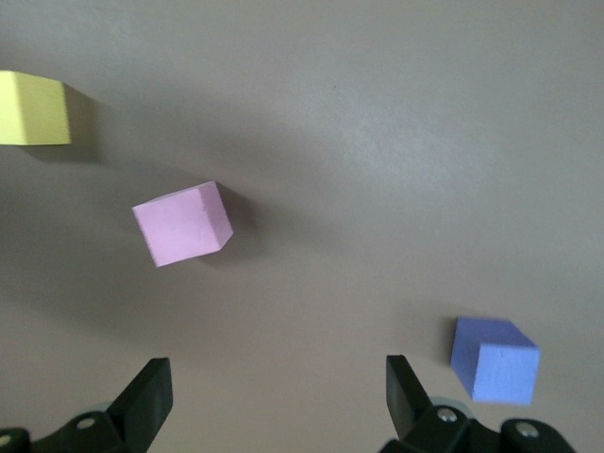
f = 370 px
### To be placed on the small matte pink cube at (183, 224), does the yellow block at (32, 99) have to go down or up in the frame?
down

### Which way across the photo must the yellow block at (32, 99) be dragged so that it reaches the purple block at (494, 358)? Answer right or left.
right

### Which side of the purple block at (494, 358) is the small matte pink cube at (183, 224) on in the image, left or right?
left

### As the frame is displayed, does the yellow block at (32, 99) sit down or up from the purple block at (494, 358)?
up

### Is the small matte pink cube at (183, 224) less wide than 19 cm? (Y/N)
Y

